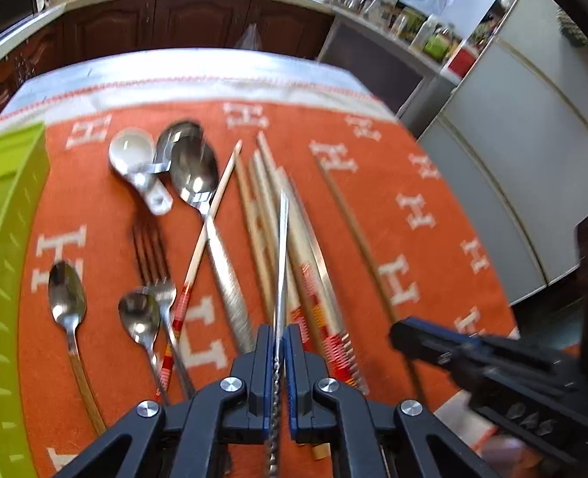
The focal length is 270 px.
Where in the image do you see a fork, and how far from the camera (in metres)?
(153, 258), 0.159 metres

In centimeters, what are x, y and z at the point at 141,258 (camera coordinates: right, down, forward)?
(-10.0, 1.1, 15.6)

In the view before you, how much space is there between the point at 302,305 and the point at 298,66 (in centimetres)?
45.8

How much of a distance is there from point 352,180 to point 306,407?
0.24 meters

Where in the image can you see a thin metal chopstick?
(282, 249)

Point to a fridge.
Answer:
[526, 167]

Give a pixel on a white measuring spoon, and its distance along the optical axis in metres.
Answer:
(131, 151), 0.189 metres

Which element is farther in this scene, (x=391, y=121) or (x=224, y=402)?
(x=391, y=121)

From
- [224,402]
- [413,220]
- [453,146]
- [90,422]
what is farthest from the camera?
[453,146]

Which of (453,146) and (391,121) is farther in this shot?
(453,146)

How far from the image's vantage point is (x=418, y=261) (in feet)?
0.80

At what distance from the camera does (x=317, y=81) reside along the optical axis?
1.346 ft

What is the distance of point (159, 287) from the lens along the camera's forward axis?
150mm

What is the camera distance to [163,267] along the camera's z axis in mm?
158

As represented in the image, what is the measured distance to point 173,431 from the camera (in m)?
0.05

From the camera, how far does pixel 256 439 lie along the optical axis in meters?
0.06

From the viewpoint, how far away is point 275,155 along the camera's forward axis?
0.826 feet

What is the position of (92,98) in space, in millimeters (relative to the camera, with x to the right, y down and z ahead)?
(-241, -185, 226)

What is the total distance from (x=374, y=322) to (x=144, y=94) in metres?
0.34

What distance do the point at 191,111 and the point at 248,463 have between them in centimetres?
31.7

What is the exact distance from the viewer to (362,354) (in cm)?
17.3
